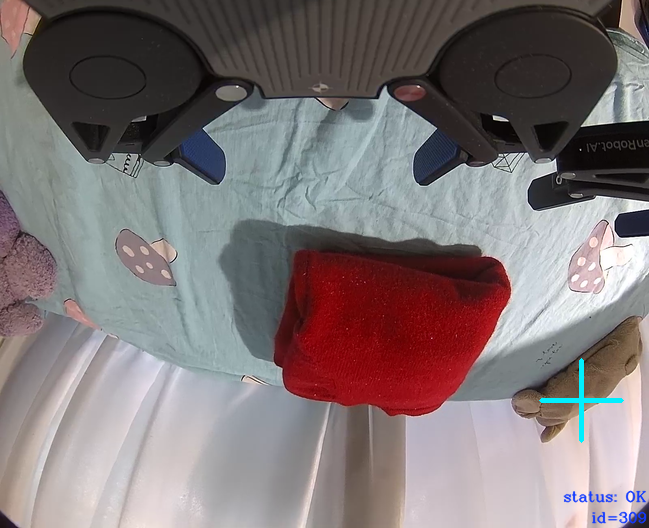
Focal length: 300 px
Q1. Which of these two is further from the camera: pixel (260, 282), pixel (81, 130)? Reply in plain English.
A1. Pixel (260, 282), by depth.

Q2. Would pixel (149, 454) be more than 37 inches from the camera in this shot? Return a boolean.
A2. False

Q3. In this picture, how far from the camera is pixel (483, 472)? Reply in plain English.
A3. The camera is 16.6 inches from pixel (483, 472).

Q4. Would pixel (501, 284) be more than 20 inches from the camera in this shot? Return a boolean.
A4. False

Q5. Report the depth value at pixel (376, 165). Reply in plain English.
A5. It's roughly 9.7 inches from the lens.

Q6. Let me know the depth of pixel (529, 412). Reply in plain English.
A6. I'd say 19.5 inches.

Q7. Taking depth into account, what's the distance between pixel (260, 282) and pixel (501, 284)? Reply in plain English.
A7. Straight line: 10.4 inches.

